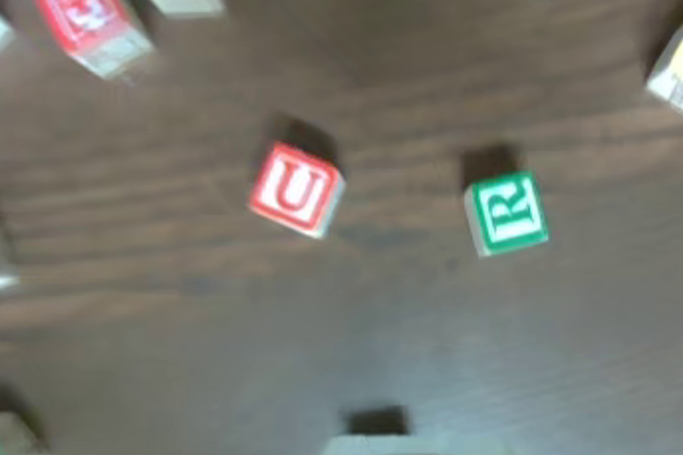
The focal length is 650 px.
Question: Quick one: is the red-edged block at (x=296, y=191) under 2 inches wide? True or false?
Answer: true

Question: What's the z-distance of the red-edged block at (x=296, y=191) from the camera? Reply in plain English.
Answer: The depth is 10.7 inches.

